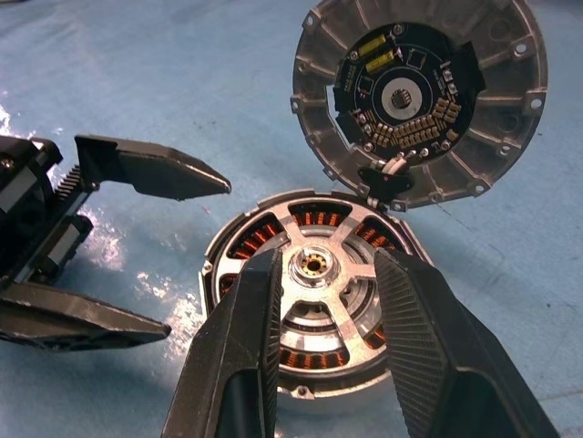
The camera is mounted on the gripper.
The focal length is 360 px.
Which is nearest the camera out of point (507, 216) and point (534, 297)?
[A] point (507, 216) [B] point (534, 297)
[B]
What's nearer the camera in this picture, point (477, 320) or point (522, 49)?
[A] point (522, 49) [B] point (477, 320)
[B]
Which object lies further away from the lens, point (313, 335) or point (153, 182)?
[A] point (153, 182) [B] point (313, 335)
[A]
What's the depth to point (324, 328)?
[A] 13.4 centimeters [B] 9.3 centimeters [C] 6.4 centimeters [D] 19.4 centimeters
[A]
distance point (153, 182) and point (534, 297)
[A] 81.9 centimeters [B] 18.9 centimeters [C] 39.3 centimeters
[B]
